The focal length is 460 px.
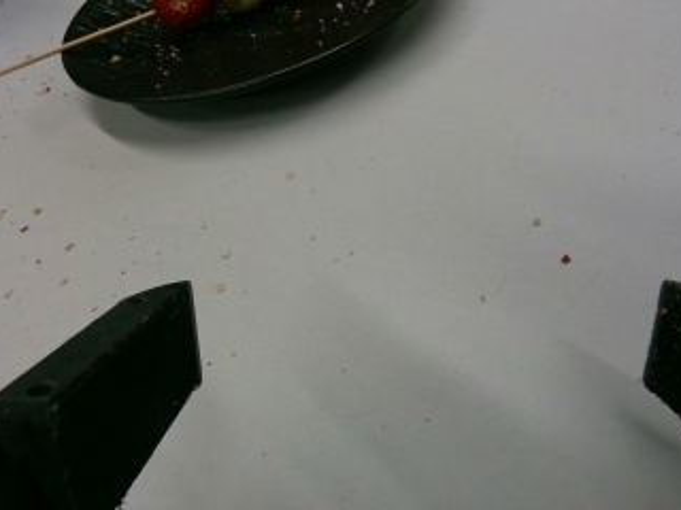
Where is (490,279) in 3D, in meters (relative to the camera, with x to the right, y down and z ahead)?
(0.043, 0.007, 0.130)

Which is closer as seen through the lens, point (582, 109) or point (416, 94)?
point (582, 109)

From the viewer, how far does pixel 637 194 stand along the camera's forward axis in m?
0.132

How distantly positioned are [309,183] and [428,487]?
110 millimetres

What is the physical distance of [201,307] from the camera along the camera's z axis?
15.3cm

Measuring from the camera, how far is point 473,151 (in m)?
0.160

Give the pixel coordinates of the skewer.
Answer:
[184, 11]

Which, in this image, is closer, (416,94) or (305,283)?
(305,283)

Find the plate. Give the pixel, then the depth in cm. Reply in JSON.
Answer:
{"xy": [247, 58], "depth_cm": 21.4}

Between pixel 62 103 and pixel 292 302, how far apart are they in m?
0.204

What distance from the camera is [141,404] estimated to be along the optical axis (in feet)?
0.242

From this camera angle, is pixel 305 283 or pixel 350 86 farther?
pixel 350 86

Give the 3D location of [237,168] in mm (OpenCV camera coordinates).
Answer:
(-41, -35, 189)

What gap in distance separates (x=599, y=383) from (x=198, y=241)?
135 millimetres

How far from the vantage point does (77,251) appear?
185mm

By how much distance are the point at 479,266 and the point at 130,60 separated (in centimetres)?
20.4

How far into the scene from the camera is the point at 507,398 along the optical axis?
0.109 meters

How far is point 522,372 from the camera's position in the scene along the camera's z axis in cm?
11.2

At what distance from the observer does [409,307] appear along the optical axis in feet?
0.432
